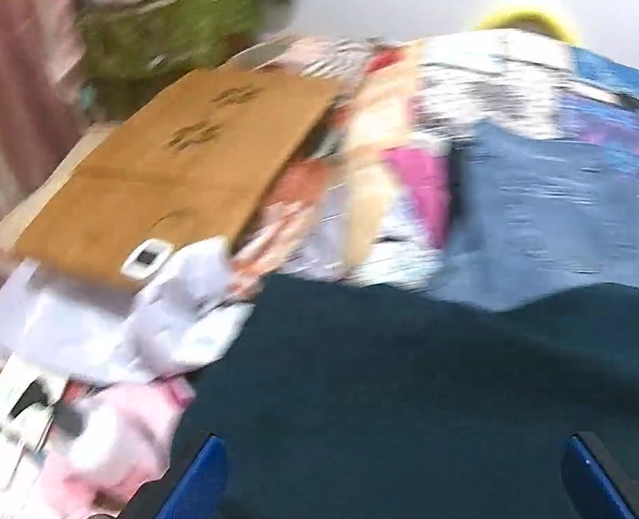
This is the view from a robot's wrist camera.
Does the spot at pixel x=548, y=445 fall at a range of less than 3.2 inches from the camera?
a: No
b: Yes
a
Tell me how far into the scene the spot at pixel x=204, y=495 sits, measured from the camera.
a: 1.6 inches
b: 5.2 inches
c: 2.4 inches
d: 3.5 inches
d
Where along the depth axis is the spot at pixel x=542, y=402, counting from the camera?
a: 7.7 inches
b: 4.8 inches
a
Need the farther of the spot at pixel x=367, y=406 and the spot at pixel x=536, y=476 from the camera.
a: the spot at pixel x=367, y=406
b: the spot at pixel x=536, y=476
a
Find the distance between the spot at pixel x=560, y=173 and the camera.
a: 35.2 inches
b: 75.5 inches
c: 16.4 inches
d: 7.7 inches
c
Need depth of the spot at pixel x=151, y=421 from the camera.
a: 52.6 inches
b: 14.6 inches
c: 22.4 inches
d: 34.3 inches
b
